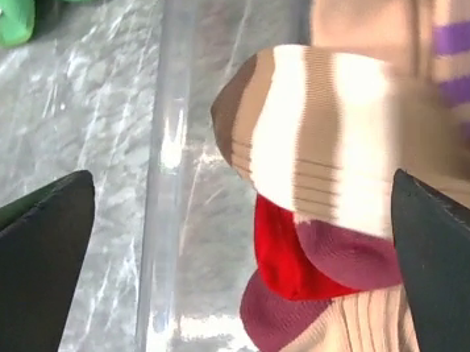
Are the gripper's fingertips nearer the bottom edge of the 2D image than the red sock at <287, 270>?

No.

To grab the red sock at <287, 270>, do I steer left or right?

Pretty sure it's right.

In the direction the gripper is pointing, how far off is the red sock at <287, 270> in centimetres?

3.0 cm in the pointing direction.

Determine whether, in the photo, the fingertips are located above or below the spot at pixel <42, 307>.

In the photo, the fingertips are above the spot at pixel <42, 307>.

